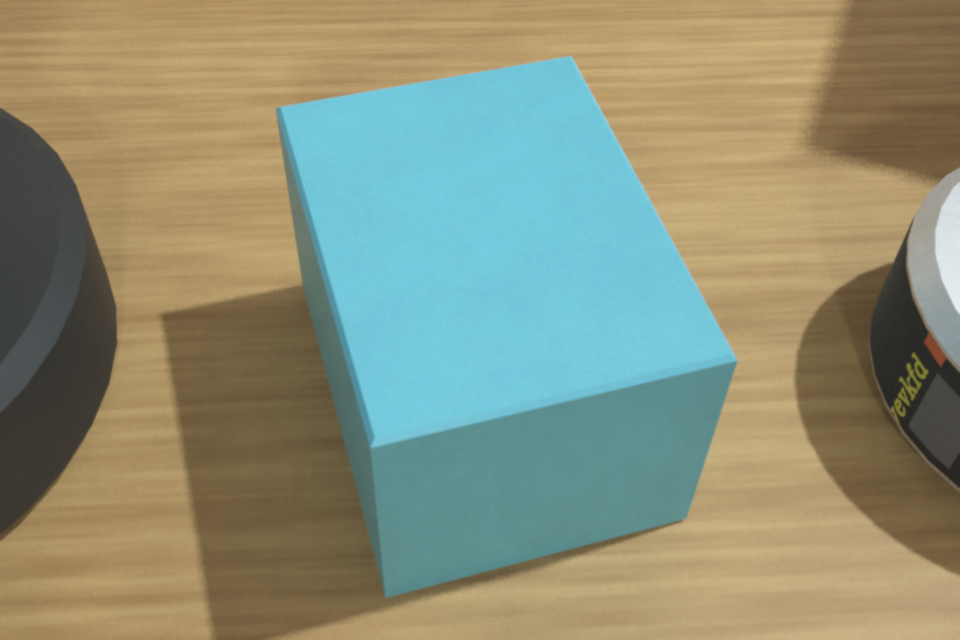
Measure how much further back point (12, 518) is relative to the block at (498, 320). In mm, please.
About 29 millimeters.
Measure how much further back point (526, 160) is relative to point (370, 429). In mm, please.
About 37 millimeters.
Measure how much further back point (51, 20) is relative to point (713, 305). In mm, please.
About 60 millimeters.
